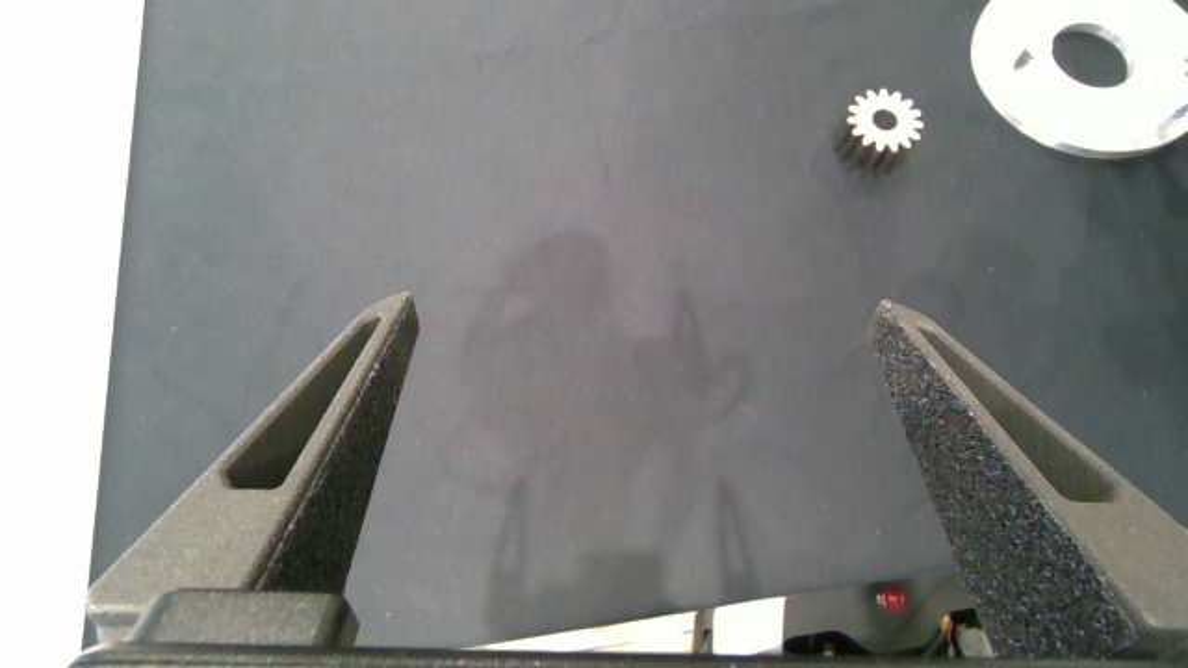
For the gear, is its width over 2 cm? Answer yes or no. Yes
Estimate depth: the gear. Tell me briefly. Roughly 35.0 cm from the viewpoint.
